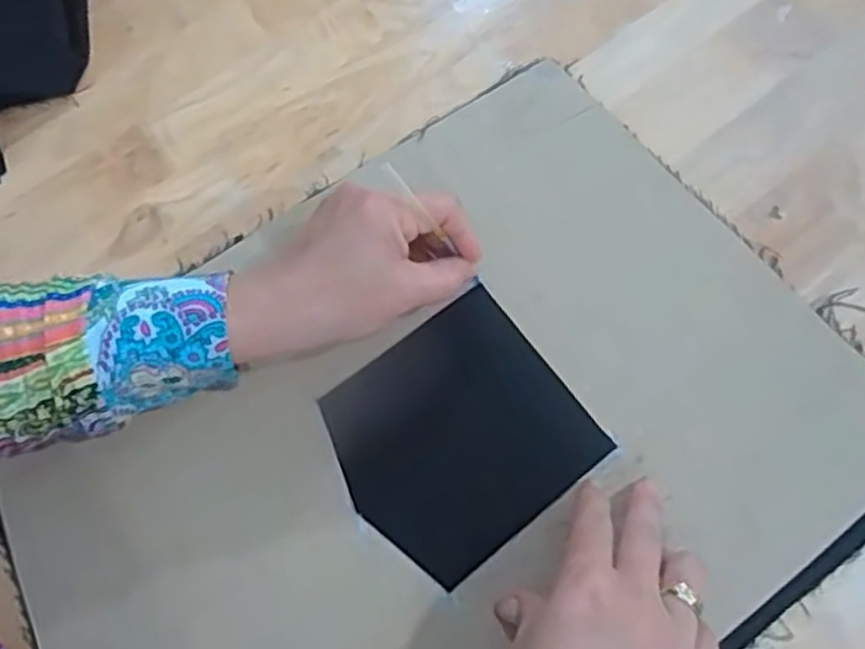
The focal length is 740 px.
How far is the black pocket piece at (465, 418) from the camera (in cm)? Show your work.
Opposite edges: (361, 517), (547, 362)
Physical size ≈ 12.8 cm
Size in pixels = √((547 - 361)² + (517 - 362)²) = 242 px
Depth = focal length · physical size / size in pixels = 740 · 12.8 / 242 = 39.1 cm
